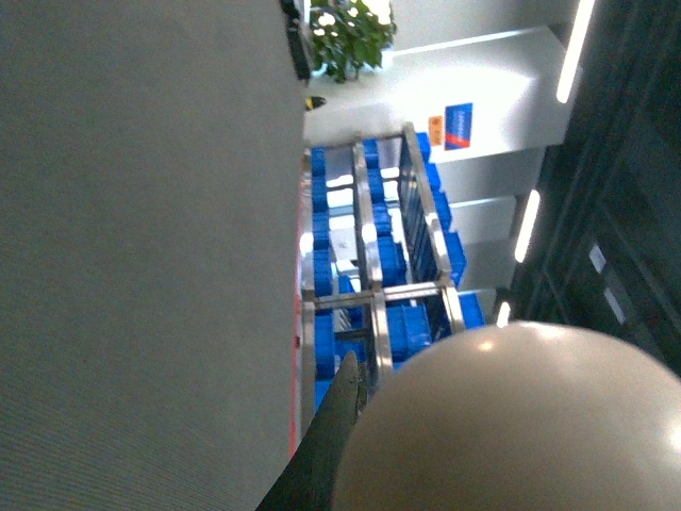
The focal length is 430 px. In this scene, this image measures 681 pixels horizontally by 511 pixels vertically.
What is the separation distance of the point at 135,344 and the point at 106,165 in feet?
0.44

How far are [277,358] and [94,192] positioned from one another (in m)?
0.47

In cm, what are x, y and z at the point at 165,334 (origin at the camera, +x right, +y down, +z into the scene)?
(-15.9, 5.9, 36.4)

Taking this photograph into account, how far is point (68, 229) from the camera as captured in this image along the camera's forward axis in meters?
0.26

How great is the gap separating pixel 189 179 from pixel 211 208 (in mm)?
56

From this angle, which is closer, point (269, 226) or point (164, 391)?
point (164, 391)

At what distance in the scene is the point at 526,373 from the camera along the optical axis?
0.249 ft

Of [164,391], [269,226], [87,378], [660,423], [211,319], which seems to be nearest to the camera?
[660,423]

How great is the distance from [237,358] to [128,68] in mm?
338

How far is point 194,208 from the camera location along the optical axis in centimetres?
46.0

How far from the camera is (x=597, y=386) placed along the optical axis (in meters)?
0.07

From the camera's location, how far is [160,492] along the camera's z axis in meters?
0.33

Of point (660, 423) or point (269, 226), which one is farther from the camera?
point (269, 226)

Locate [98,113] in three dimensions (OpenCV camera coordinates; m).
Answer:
(-0.184, -0.111, 0.307)

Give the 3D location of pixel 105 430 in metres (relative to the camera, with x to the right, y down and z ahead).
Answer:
(-0.161, 0.108, 0.276)

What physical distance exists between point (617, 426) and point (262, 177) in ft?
2.46

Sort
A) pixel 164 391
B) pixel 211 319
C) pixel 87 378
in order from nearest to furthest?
pixel 87 378 → pixel 164 391 → pixel 211 319

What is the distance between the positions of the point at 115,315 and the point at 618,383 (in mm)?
311

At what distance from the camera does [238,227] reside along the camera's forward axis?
60.4 centimetres

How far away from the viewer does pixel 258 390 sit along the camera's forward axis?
1.951 feet

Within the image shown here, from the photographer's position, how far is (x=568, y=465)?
0.06 m

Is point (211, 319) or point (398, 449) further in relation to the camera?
point (211, 319)

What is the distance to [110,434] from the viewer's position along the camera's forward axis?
11.03 inches
